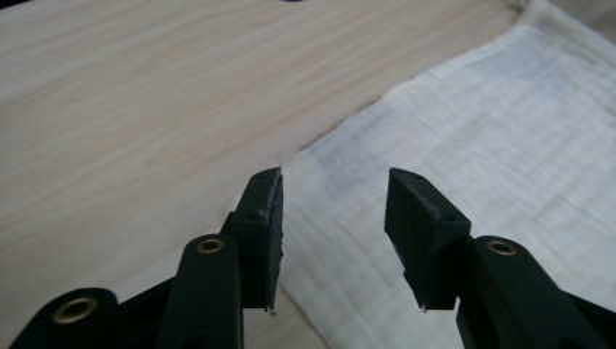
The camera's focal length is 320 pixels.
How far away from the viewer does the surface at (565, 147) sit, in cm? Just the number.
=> 18.4
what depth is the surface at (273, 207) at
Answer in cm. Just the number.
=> 8.8
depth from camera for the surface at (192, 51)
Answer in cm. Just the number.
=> 21.2
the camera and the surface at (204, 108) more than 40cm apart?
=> no
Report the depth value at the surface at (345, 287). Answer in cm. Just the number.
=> 14.4
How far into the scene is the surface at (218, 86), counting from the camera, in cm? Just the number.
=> 19.9
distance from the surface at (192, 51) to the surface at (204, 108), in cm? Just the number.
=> 5.1
